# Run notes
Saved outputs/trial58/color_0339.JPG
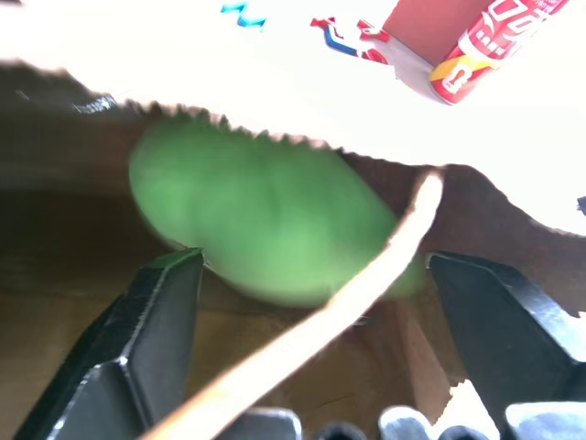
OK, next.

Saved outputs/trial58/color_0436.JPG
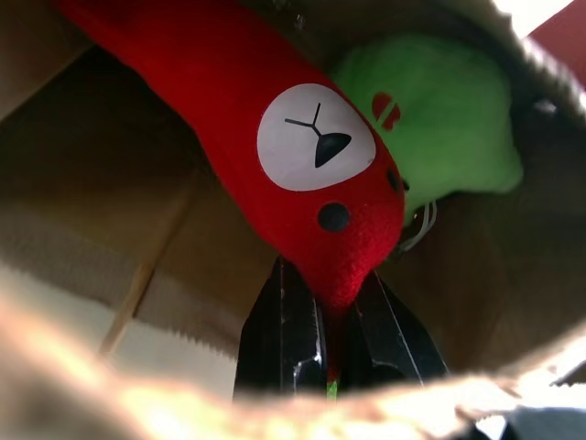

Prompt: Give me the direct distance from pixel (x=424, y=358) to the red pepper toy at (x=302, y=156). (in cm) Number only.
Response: 5.1

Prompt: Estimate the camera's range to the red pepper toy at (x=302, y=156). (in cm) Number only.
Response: 8.7

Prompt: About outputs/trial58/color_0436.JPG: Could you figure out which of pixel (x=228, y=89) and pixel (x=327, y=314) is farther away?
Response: pixel (x=228, y=89)

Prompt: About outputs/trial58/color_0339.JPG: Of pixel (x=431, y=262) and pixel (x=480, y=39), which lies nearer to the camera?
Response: pixel (x=431, y=262)

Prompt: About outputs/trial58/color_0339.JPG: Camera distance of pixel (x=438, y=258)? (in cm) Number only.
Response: 9.7

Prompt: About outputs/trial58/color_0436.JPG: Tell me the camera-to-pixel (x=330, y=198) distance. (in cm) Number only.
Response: 8.2

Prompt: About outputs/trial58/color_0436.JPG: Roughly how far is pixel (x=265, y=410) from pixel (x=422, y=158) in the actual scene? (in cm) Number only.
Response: 10.7

